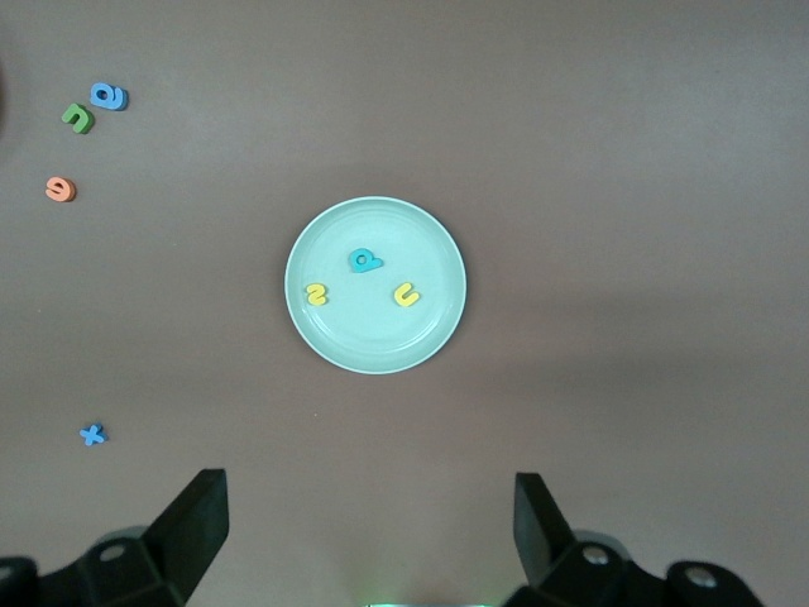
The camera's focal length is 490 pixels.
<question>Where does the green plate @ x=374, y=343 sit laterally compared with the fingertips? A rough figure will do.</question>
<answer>left by 1 inch</answer>
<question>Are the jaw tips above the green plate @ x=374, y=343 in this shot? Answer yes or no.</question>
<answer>no</answer>
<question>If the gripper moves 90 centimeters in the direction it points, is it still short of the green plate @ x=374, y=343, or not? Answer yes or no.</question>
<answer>no</answer>
